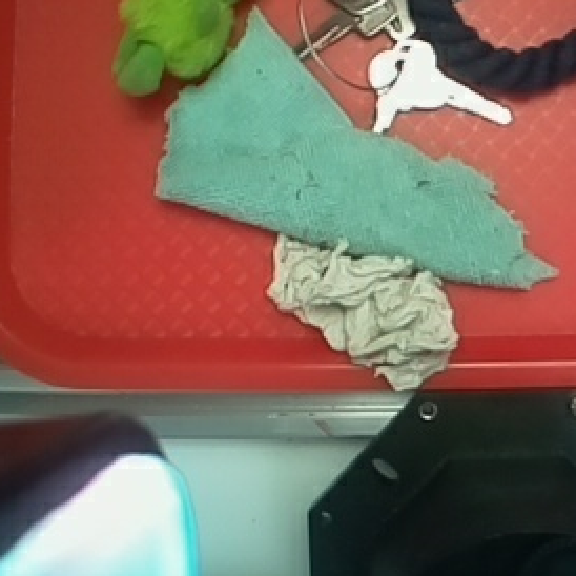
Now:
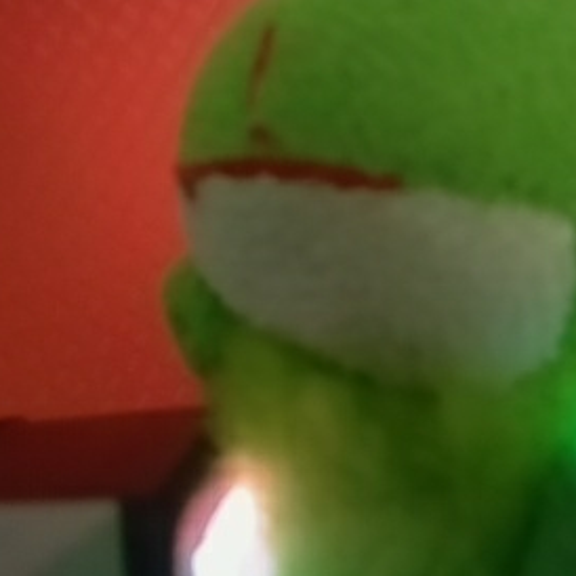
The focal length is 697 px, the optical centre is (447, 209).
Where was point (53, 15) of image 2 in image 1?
out of view
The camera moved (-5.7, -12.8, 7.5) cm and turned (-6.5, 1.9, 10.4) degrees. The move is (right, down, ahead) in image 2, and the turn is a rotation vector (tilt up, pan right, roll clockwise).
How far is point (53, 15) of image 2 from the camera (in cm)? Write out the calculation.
In image 1: out of view, so can't triangulate
Depth by eye ~ 18.7 cm
